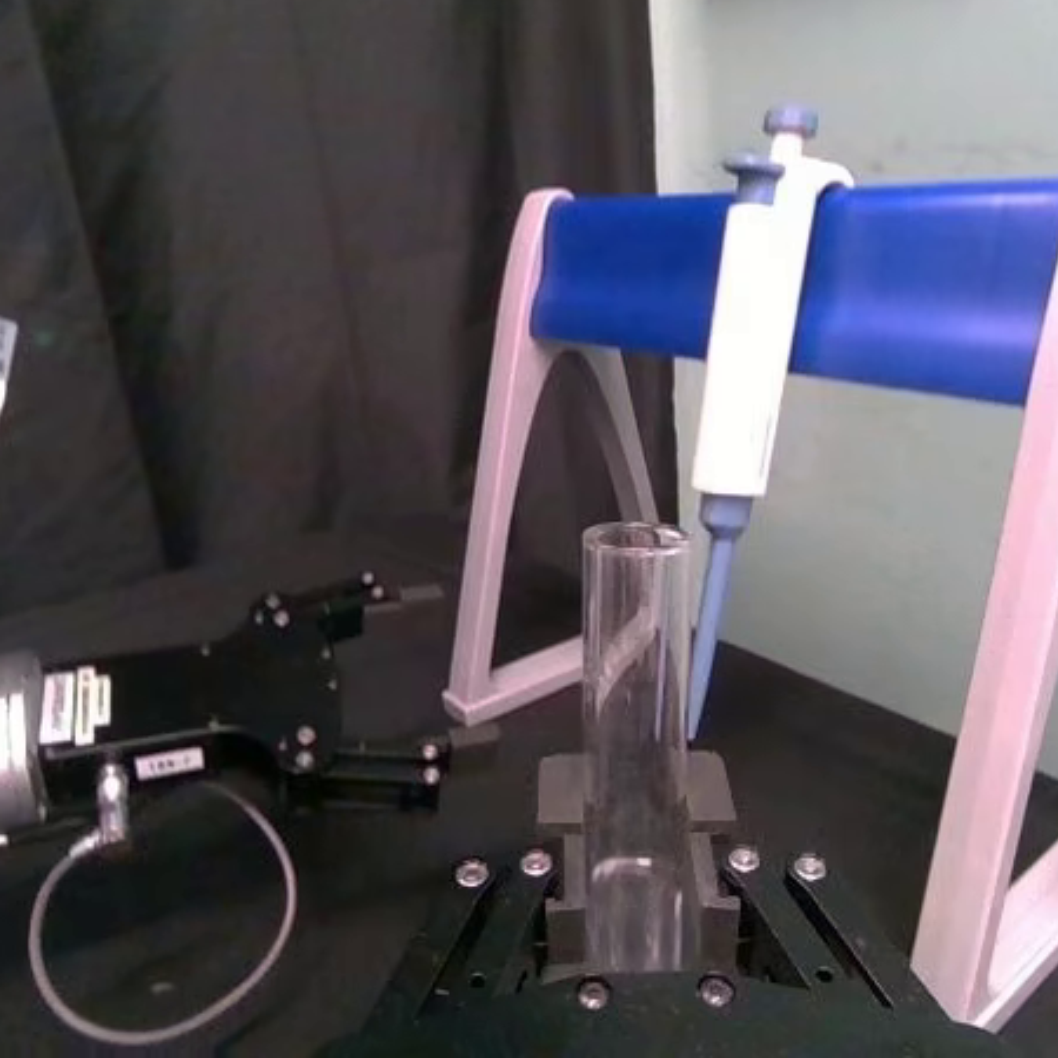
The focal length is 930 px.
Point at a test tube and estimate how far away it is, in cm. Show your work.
Pixel: (643, 904)
Opposite edges: (587, 748), (686, 746)
Apparent span = √((686 - 587)² + (748 - 746)²) = 99 px
True span ≈ 1.5 cm
Depth = focal length · true span / apparent span = 930 · 1.5 / 99 = 14.1 cm
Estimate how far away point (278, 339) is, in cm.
75.7
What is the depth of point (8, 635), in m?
0.653
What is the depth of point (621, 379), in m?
0.515
